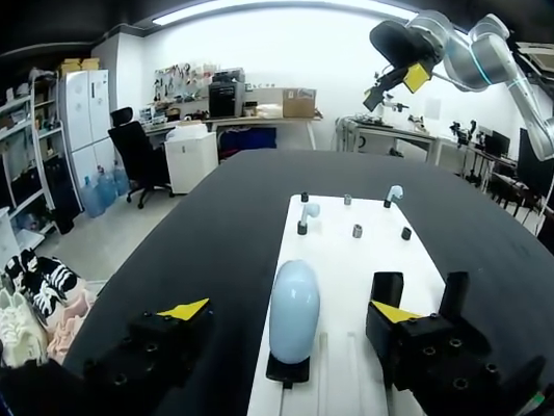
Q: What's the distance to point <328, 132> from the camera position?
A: roughly 2.84 m
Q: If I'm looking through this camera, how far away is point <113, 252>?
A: roughly 1.43 m
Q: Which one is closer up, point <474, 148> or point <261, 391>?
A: point <261, 391>
